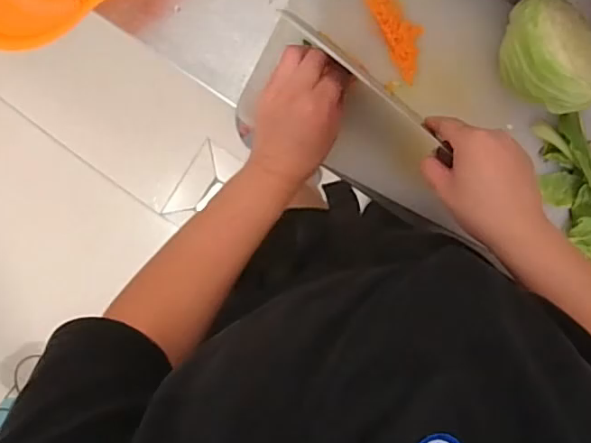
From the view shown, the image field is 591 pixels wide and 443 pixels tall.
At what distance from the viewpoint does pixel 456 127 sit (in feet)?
1.392

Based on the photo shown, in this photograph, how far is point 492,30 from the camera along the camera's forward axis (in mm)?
547

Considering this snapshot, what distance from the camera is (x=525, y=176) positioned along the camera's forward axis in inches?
16.05

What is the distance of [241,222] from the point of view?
46.3cm

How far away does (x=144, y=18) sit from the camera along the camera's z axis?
563 mm

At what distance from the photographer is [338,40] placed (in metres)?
0.523

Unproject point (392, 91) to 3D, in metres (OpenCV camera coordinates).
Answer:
(0.095, -0.127, 0.530)

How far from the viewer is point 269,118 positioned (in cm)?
48.2

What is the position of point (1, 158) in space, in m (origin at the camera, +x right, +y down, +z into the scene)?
(-0.873, -0.171, 1.470)

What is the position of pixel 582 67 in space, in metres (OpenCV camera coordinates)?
(0.266, -0.138, 0.450)

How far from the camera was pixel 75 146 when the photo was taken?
1457 mm

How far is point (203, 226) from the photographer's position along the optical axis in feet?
1.481

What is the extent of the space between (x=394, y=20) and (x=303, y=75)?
12.3 centimetres
